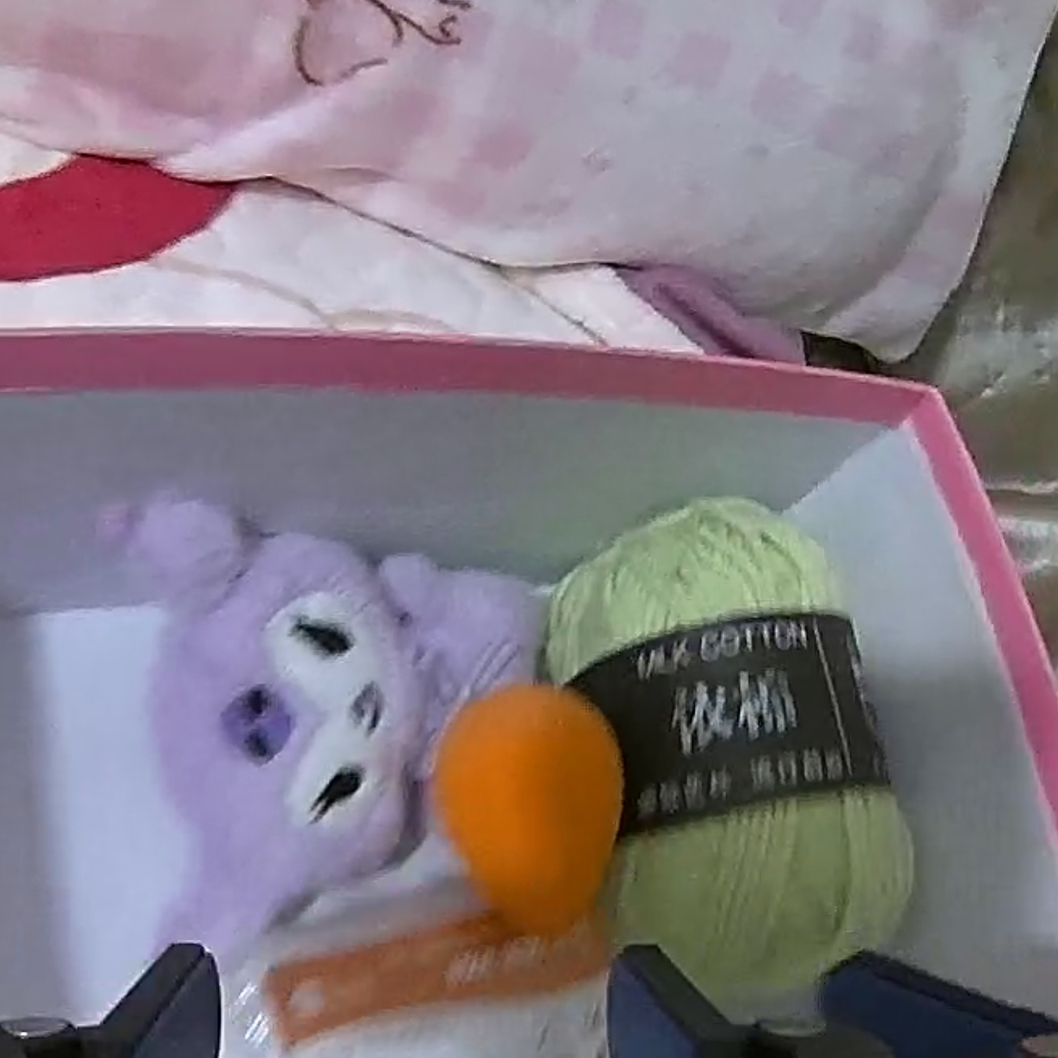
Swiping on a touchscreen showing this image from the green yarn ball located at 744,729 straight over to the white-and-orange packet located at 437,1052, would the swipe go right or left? Left
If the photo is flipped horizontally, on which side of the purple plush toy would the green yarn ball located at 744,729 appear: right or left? Left
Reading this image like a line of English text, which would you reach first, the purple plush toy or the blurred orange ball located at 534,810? The purple plush toy
